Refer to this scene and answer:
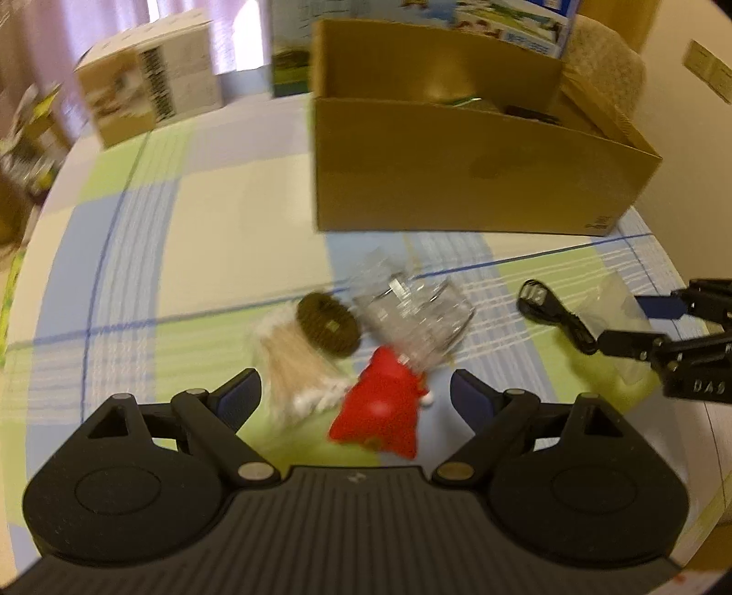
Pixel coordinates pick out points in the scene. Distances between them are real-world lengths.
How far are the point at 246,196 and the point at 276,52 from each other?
0.216 meters

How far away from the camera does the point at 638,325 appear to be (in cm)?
17.5

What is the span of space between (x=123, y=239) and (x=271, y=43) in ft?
0.961

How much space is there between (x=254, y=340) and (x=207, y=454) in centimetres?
14.9

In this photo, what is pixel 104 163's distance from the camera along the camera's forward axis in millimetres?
325

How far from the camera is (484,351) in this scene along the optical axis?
0.242 metres

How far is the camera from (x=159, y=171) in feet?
1.051

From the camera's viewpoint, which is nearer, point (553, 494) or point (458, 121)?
point (553, 494)

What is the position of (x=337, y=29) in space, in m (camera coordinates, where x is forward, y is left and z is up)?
(0.292, 0.021, 0.285)

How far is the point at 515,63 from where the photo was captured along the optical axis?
32.8 cm

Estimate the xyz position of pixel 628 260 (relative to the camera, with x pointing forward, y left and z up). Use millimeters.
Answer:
(308, -322, 36)

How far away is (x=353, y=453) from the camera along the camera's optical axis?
0.198 metres

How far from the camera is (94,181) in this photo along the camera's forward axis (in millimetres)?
310

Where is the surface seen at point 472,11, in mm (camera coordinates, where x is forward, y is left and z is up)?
(383, -185, 446)

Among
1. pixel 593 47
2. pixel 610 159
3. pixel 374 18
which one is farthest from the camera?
pixel 593 47

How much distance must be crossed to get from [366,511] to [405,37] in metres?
0.417

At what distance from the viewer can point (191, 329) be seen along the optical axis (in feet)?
0.768

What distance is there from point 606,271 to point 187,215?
0.432m

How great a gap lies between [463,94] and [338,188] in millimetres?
270

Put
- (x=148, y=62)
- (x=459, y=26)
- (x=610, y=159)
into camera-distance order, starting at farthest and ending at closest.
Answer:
(x=459, y=26) → (x=148, y=62) → (x=610, y=159)

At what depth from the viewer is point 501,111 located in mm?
396

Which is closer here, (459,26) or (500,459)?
(500,459)

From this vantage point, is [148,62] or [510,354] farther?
[148,62]
